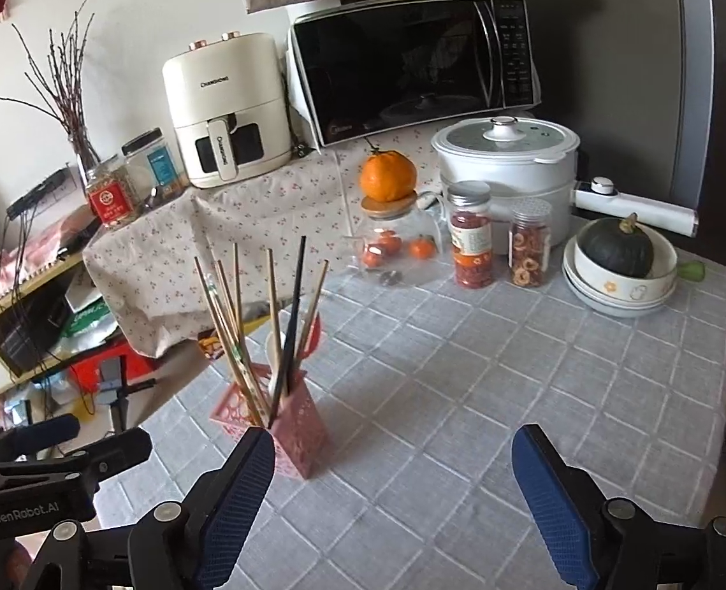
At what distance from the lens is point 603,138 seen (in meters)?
0.716

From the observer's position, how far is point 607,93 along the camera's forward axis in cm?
64.7

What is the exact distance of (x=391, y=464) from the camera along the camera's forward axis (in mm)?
371

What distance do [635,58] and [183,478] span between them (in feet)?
3.348

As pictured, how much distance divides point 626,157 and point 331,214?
654 mm

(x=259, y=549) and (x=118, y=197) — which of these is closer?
(x=259, y=549)

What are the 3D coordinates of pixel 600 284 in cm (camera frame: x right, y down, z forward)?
(29.7, -1.9, 42.9)

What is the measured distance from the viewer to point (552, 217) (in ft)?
1.743

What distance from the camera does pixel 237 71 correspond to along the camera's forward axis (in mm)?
614

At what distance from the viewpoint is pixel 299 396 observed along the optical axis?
0.358 metres

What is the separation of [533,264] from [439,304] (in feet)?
0.475

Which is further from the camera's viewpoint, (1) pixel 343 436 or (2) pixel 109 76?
(2) pixel 109 76

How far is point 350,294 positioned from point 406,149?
0.343 metres

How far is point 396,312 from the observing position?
55.2cm

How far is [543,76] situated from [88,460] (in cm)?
109.6

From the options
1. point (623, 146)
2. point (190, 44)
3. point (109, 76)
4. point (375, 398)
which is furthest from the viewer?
point (109, 76)

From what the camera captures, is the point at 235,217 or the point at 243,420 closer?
the point at 243,420

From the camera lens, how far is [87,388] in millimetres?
931

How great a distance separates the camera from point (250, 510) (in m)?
0.085

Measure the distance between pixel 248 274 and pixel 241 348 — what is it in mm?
461

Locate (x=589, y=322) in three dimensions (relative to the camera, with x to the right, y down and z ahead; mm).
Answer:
(294, 32, 451)

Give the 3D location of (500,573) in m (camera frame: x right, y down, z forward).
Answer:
(0.113, 0.235, 0.256)

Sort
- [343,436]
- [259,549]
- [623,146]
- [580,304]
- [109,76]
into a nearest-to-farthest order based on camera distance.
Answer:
[259,549] < [343,436] < [580,304] < [623,146] < [109,76]
